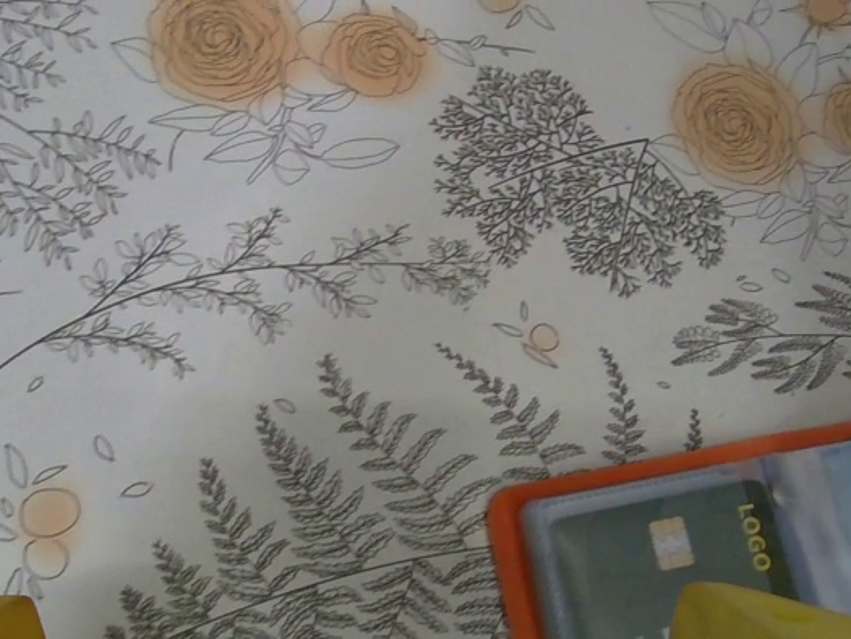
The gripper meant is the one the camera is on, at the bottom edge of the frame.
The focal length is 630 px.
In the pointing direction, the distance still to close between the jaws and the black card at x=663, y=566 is 0.042 m.
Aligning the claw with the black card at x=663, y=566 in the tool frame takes 0.071 m to the right and 0.027 m down.
